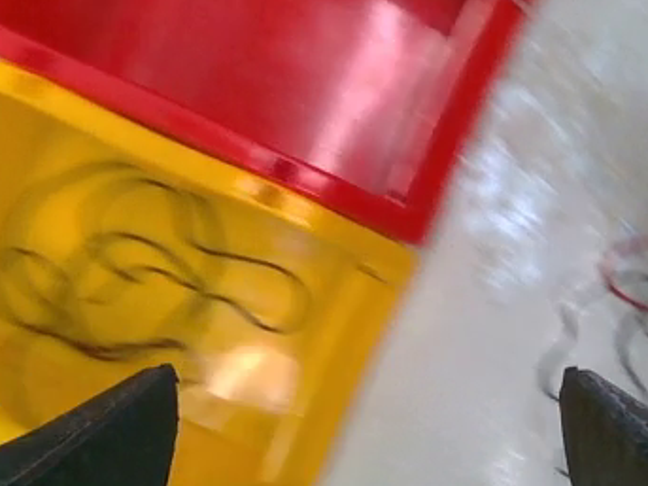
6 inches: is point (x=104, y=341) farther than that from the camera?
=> yes
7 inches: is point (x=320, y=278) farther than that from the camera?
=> yes
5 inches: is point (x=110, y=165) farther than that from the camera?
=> yes
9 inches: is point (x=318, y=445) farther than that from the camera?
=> yes
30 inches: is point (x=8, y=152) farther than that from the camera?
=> no
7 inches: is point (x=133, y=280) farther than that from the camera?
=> yes
